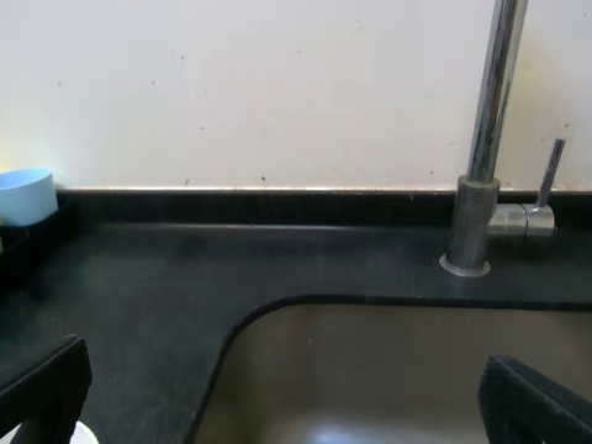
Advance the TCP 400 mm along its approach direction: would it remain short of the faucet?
no

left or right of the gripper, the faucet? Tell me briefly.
Easy: right.

